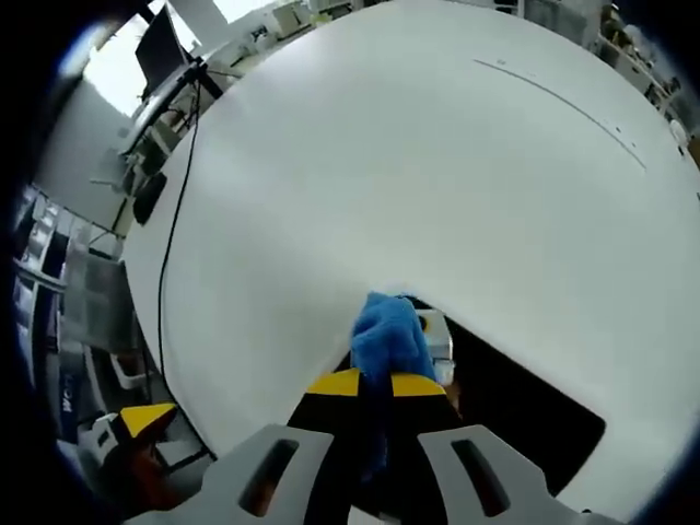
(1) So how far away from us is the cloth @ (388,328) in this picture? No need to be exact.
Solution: approximately 10 centimeters
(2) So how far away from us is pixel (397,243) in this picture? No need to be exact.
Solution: approximately 15 centimeters
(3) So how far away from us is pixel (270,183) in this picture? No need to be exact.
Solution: approximately 20 centimeters
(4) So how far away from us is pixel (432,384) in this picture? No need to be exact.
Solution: approximately 9 centimeters
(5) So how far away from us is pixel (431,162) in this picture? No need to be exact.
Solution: approximately 17 centimeters
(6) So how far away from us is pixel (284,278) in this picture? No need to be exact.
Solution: approximately 17 centimeters
